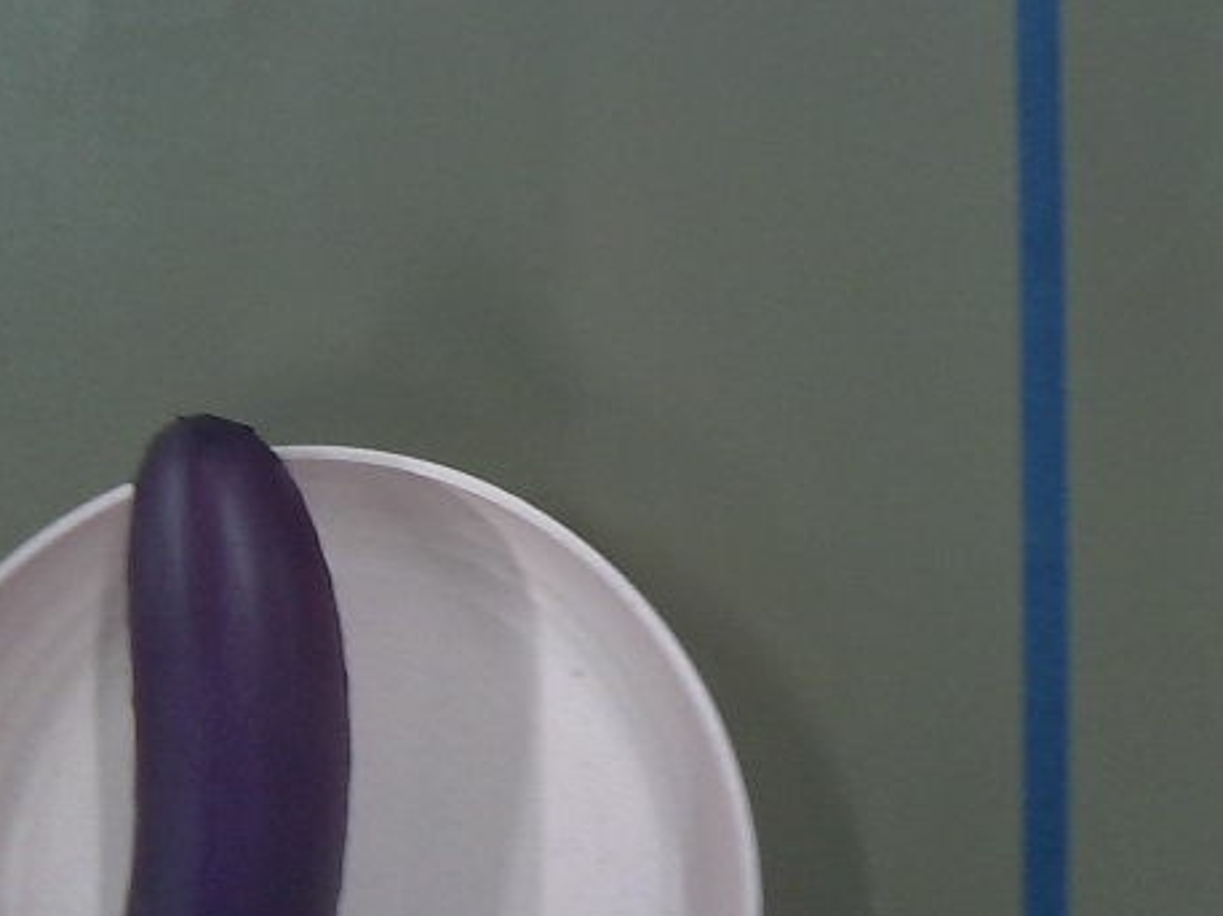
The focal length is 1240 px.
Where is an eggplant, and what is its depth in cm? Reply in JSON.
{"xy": [238, 684], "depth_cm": 21.7}
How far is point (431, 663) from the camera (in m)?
0.28
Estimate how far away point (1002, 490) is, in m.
0.28
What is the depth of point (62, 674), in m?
0.28
